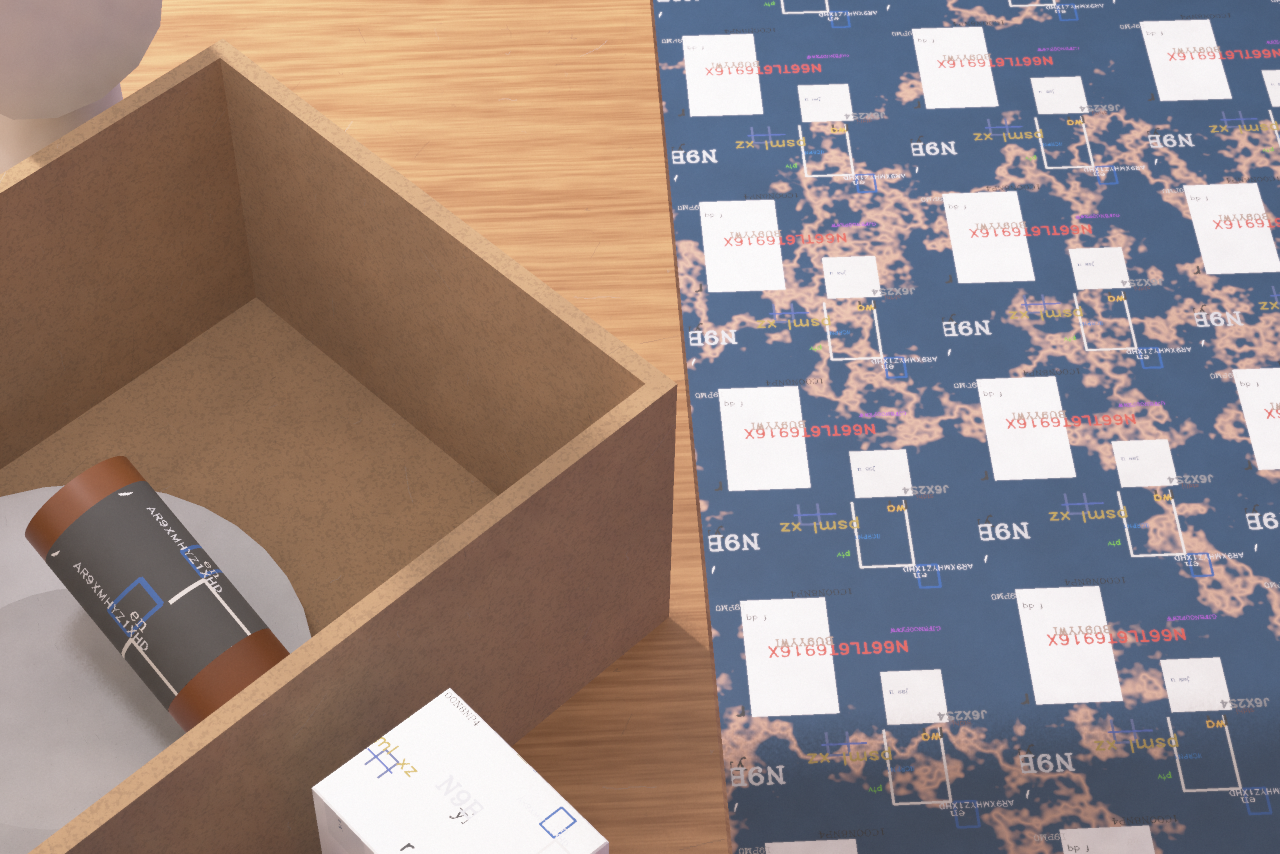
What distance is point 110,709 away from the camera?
1.195 meters

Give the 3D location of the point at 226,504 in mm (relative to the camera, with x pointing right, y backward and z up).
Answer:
(-201, -1275, -38)

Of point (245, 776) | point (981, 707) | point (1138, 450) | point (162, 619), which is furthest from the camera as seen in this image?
point (1138, 450)

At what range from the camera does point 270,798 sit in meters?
1.053

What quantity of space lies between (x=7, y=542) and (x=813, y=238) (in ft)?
3.799

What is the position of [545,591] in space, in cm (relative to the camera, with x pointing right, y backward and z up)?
(-4.1, -112.9, -7.1)

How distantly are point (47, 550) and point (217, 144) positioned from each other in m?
0.231

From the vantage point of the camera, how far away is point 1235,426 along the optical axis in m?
2.157

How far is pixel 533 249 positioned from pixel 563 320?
0.867 ft

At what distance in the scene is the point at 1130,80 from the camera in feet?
7.932

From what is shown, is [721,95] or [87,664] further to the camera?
[721,95]

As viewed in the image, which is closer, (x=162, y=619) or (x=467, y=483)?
(x=162, y=619)

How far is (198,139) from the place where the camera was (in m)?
1.254

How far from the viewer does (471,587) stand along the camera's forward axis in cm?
107.7

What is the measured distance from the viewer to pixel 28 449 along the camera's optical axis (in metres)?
1.294

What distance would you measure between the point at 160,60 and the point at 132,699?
434 mm

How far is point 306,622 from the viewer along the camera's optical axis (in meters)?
1.206
